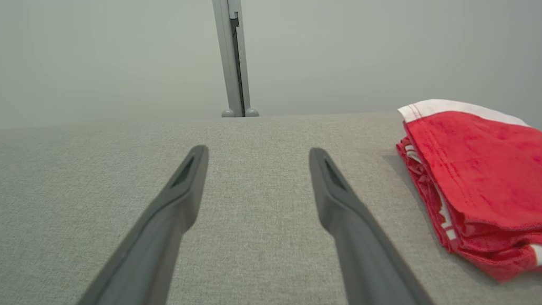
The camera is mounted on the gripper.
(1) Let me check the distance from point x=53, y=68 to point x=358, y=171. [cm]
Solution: 86.7 cm.
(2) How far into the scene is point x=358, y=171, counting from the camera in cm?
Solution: 30.1 cm.
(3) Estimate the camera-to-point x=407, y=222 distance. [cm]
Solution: 24.2 cm.
